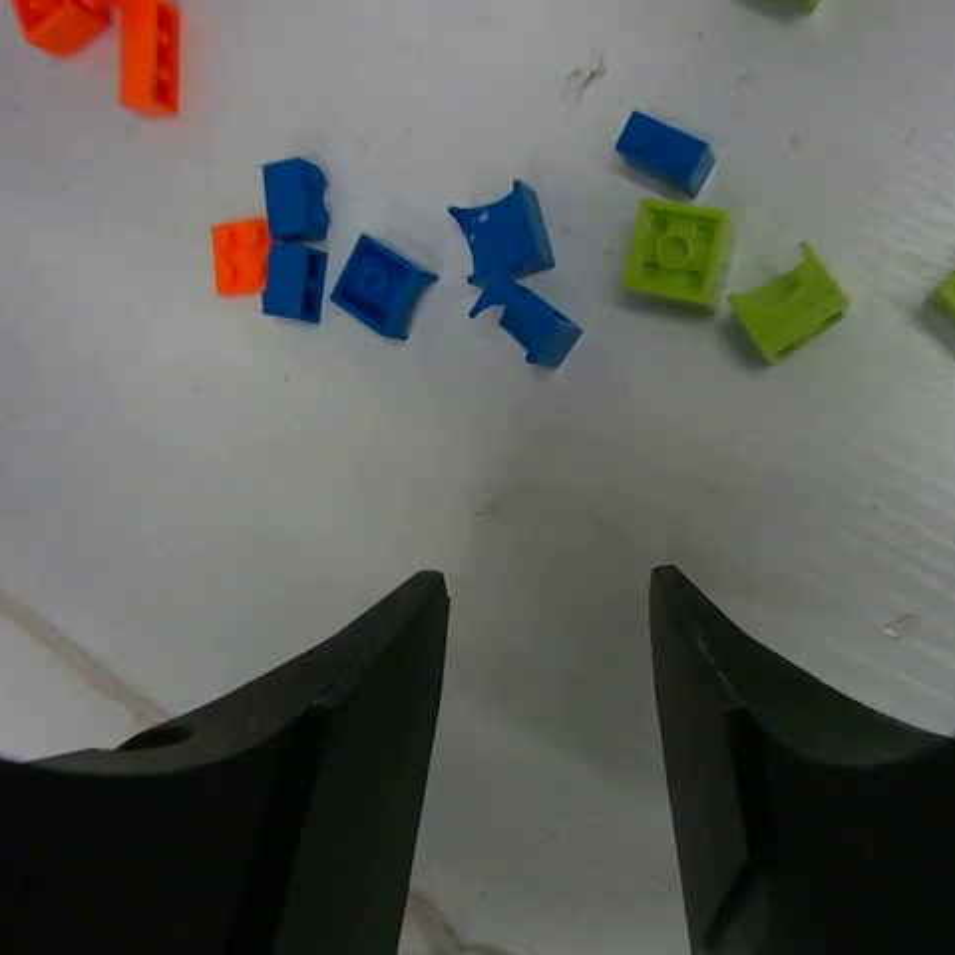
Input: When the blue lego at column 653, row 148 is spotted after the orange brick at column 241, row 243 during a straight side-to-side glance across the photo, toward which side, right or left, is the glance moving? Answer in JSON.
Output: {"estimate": "right"}
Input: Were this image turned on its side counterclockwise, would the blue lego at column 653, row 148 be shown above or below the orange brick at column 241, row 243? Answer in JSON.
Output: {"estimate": "above"}
